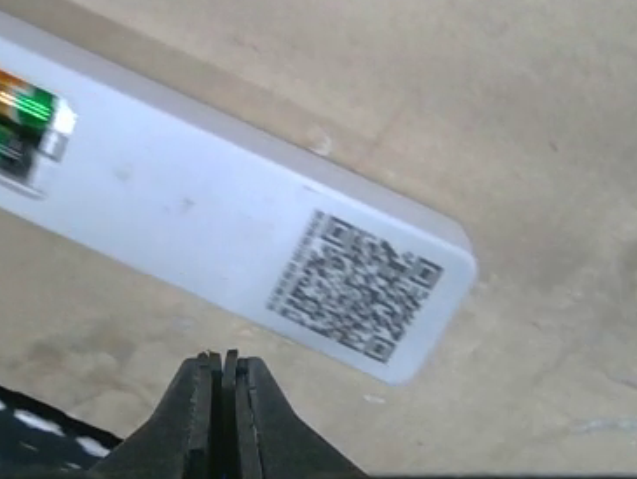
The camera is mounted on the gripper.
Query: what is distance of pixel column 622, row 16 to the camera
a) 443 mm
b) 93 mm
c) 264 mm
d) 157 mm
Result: d
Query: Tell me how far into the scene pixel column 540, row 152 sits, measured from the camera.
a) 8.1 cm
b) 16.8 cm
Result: b
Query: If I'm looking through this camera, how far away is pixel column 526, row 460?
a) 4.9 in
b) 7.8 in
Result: b
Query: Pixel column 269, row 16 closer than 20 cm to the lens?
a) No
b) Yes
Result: b
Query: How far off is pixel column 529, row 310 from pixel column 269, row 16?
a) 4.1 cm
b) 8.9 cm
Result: b
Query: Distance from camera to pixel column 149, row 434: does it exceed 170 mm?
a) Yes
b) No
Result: b
